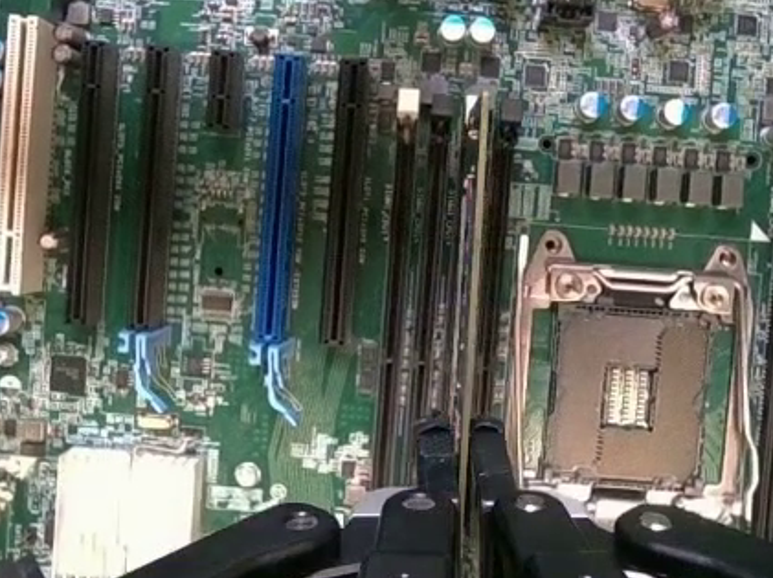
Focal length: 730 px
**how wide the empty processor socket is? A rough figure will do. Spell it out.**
forty-seven millimetres

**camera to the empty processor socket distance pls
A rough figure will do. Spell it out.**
two hundred thirty-two millimetres

